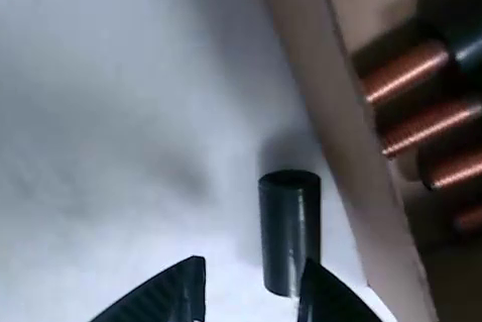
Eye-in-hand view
**What would a ruler say the sleeve is, lengthwise?
(A) 24mm (B) 39mm (C) 14mm (D) 63mm**
B

**I'm about to grab the sleeve. How wide is it?**
18mm

